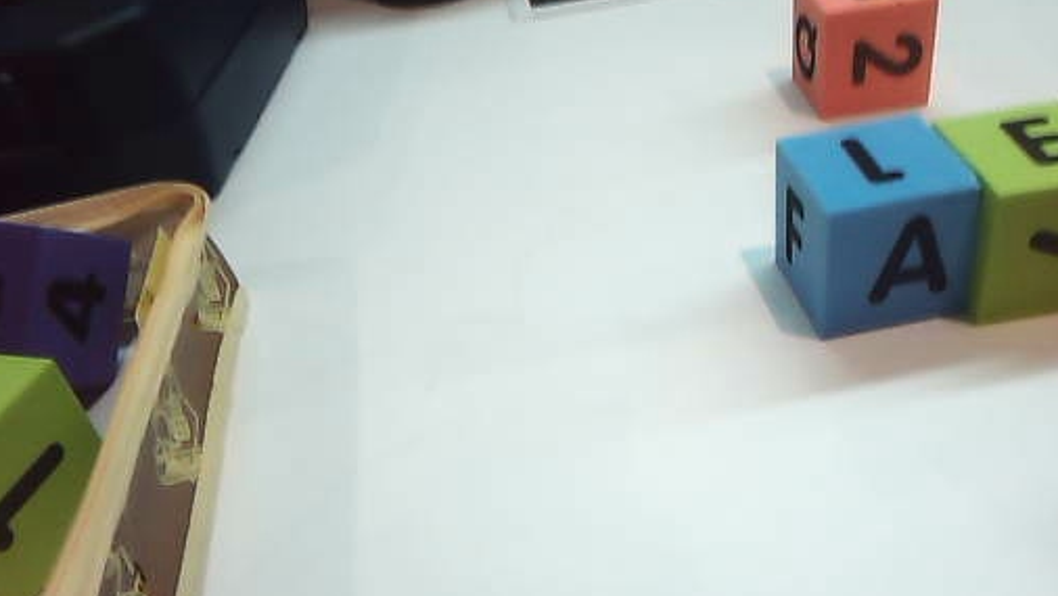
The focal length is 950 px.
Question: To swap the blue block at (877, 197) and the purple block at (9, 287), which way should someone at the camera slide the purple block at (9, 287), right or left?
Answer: Right.

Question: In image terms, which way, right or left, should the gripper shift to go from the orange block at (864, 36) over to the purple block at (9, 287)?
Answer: Left.

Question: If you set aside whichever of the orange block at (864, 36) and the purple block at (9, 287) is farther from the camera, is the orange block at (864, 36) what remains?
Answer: No.

